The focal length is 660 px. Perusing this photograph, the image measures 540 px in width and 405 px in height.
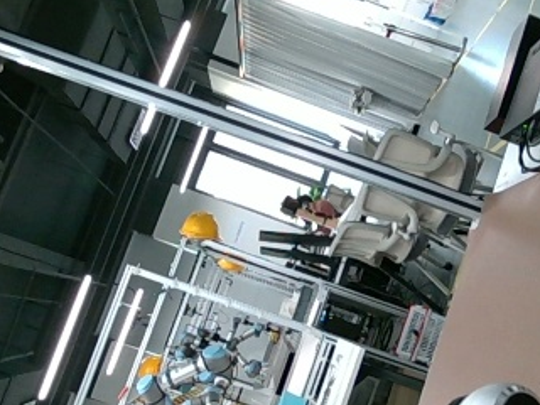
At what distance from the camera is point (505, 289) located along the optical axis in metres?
0.987

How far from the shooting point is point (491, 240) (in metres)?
1.147

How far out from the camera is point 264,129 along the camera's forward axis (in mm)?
1328

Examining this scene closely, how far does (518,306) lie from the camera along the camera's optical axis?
35.75 inches

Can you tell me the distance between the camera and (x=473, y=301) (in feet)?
3.705

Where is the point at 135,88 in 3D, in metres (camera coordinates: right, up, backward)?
(-0.254, 0.217, -1.325)

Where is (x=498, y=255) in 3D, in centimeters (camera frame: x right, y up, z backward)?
(39.4, -9.1, -108.6)

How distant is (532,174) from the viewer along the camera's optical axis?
1064mm

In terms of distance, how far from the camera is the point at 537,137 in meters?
1.036

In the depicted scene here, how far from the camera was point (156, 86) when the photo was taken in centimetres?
133.1

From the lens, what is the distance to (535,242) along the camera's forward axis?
937 millimetres
